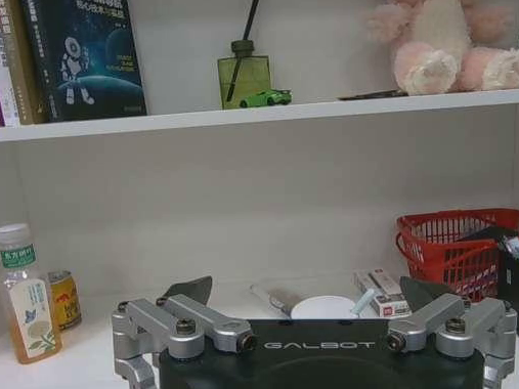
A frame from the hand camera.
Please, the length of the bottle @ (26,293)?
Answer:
Approx. 20 cm.
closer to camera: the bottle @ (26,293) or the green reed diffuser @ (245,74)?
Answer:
The bottle.
